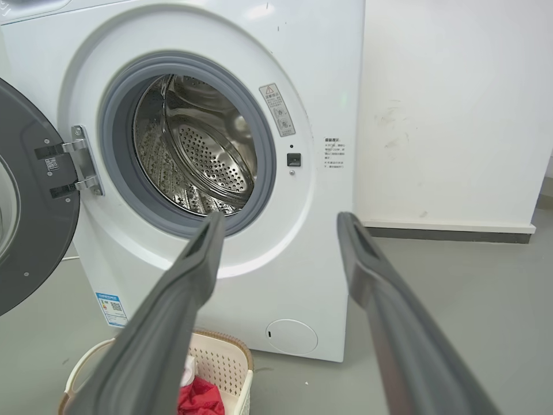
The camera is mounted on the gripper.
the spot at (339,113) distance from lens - 15.7 inches
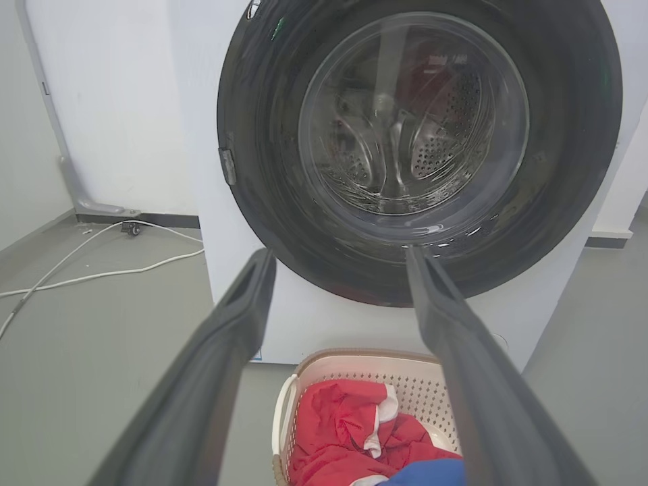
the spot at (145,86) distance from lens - 38.9 inches
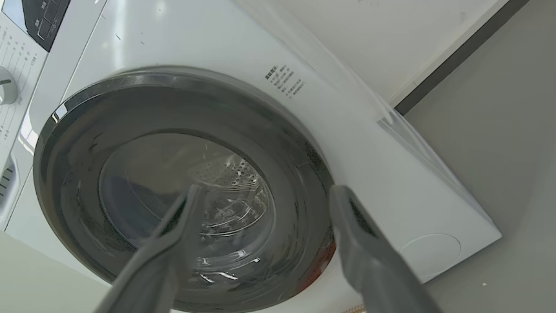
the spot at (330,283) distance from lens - 24.2 inches
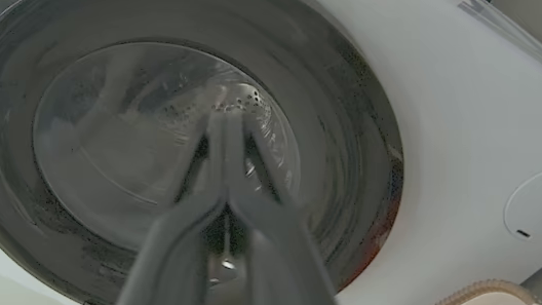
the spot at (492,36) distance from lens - 18.5 inches
